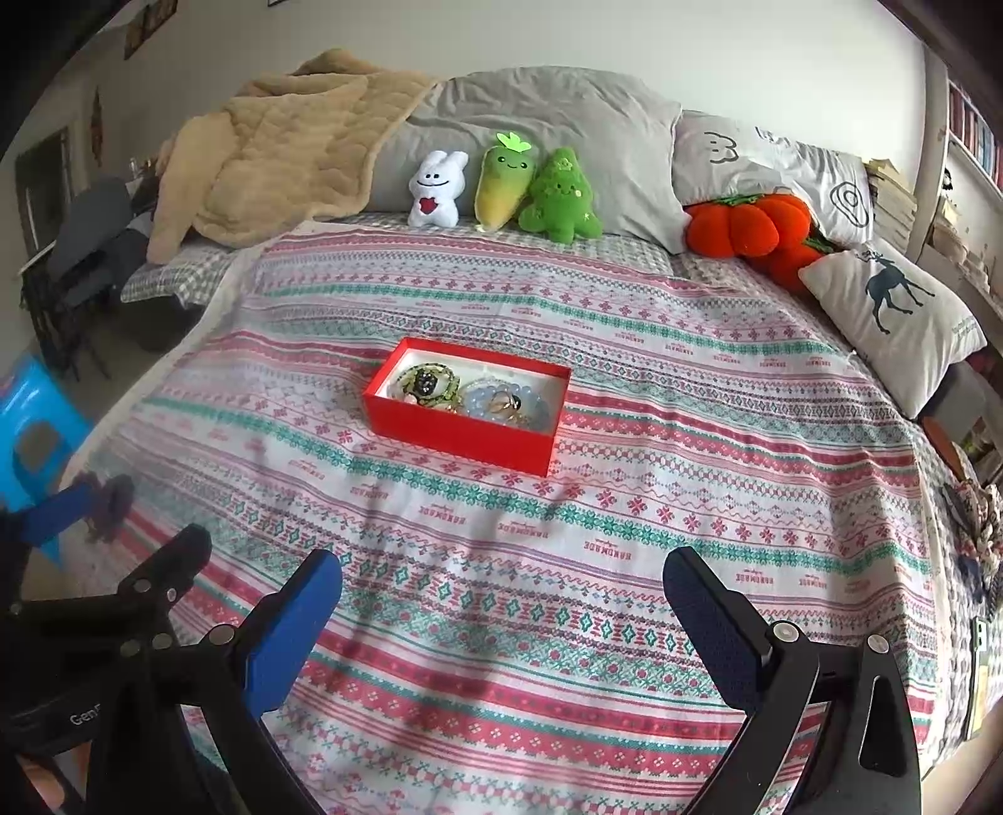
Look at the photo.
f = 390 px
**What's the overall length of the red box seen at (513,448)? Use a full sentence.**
Measured along its longest side, the red box seen at (513,448) is about 18.1 cm.

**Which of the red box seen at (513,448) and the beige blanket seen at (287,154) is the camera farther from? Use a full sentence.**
Of the red box seen at (513,448) and the beige blanket seen at (287,154), the more distant from the viewpoint is the beige blanket.

